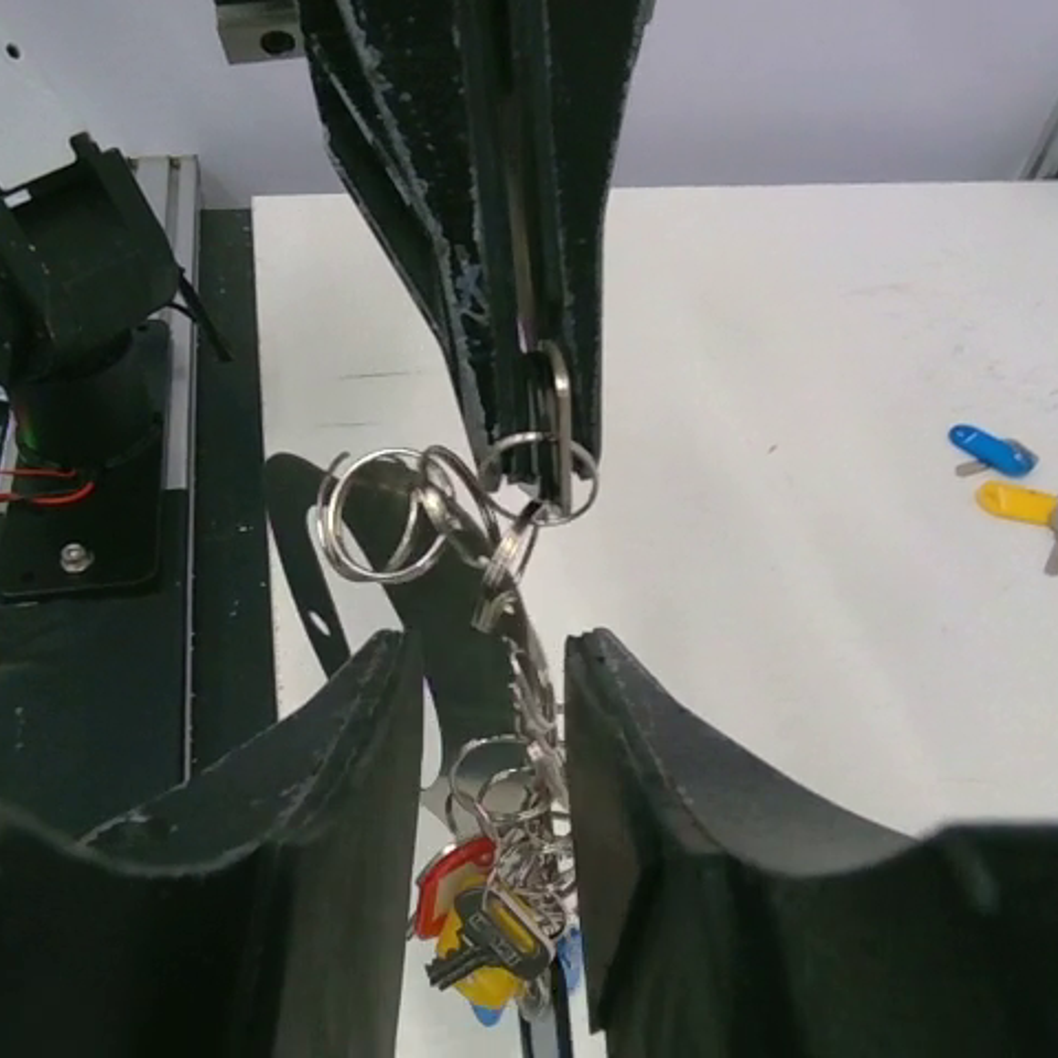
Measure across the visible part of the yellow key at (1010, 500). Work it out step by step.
True size ≈ 4.2 cm
Edge pixels: (977, 494), (1054, 510)
Size in the image = sqrt((1054 - 977)^2 + (510 - 494)^2) = 79 px
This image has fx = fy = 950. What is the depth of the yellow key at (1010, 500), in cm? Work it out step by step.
Distance from the camera = focal length * true size / size in the image = 950 * 4.2 / 79 = 50.5 cm
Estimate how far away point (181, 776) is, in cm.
36.8
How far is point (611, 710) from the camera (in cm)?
10.6
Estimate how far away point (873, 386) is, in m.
0.572
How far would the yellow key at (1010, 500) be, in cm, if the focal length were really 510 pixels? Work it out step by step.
Distance from the camera = focal length * true size / size in the image = 510 * 4.2 / 79 = 27.1 cm
